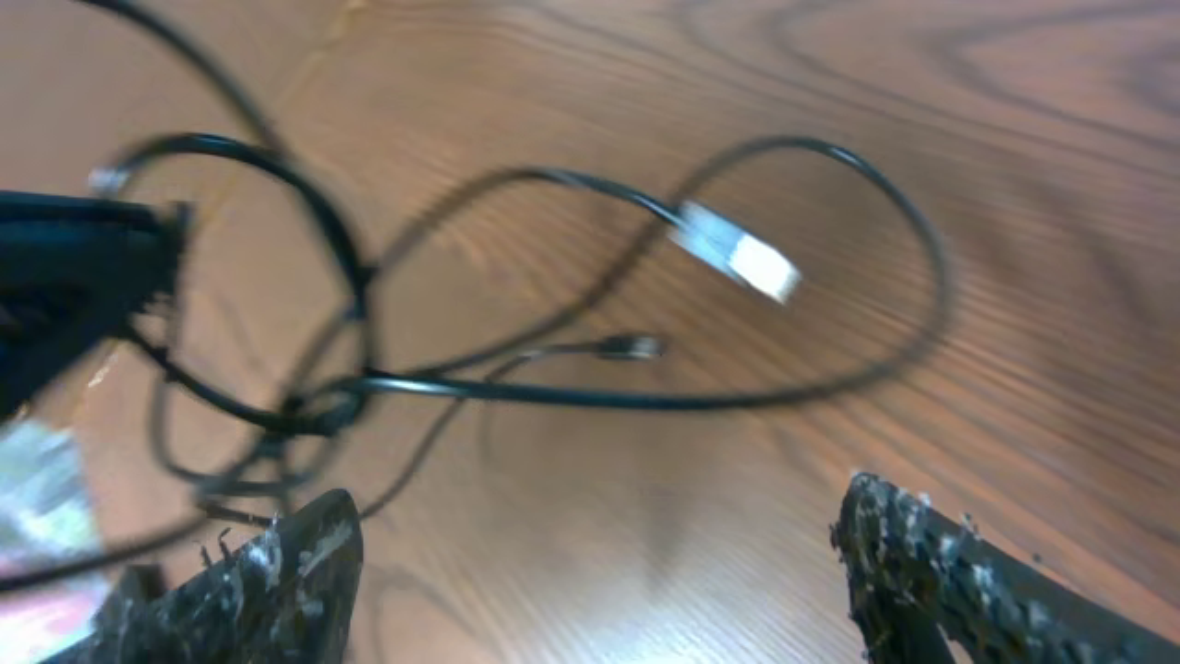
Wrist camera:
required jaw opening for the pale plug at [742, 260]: 0.03 m
